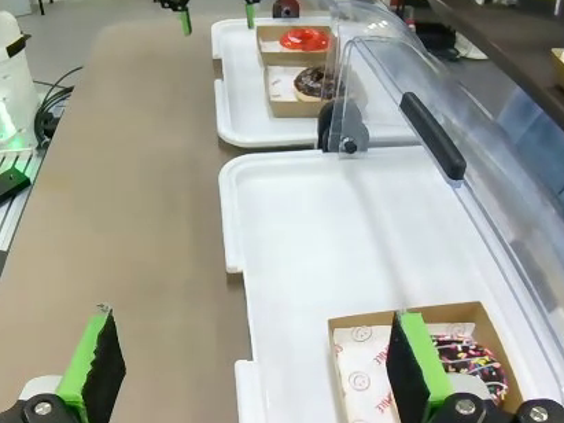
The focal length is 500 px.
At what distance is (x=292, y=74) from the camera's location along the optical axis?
80.1cm

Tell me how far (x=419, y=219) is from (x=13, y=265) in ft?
1.470

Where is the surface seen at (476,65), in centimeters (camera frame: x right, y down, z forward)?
(128.6, -92.3, 298.0)

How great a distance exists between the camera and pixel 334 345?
40.6 cm

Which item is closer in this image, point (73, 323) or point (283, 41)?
point (73, 323)

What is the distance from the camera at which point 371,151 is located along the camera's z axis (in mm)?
615

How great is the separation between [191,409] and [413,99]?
29.5 cm

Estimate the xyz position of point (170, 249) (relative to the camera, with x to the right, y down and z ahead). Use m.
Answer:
(-0.115, 0.040, 0.511)

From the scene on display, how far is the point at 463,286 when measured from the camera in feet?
1.551

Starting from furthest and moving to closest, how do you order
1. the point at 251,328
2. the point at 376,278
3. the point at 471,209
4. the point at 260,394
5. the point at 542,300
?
the point at 376,278, the point at 251,328, the point at 260,394, the point at 471,209, the point at 542,300

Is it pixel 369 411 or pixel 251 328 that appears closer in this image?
pixel 369 411

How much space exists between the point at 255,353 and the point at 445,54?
120.84 inches

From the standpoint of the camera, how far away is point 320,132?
1.990 ft

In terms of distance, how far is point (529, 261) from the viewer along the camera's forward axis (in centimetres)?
25.1

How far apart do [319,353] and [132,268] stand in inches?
8.14

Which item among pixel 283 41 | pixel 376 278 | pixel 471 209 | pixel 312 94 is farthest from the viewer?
pixel 283 41

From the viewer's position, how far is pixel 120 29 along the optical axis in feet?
3.230

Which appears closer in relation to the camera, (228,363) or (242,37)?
(228,363)

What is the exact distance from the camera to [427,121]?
32.7 centimetres

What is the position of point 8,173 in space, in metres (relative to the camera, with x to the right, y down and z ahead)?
(-0.492, -0.064, 0.804)

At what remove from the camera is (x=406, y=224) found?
54.0 centimetres

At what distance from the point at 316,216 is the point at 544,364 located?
285mm

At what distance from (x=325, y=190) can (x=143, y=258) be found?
22.2 cm
